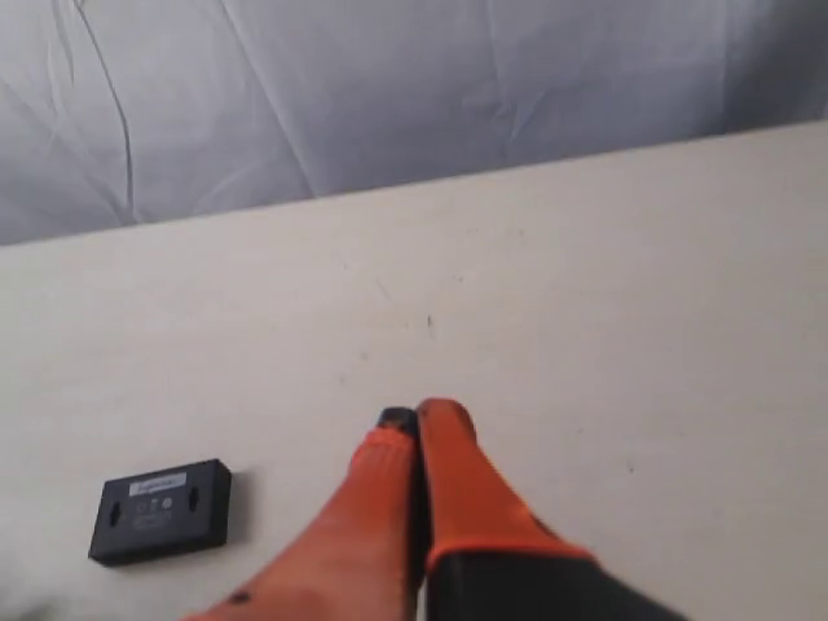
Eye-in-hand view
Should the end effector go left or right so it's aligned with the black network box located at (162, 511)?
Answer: left
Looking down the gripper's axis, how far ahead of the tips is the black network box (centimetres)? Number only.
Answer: 24.5
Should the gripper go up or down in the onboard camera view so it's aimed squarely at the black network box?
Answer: down
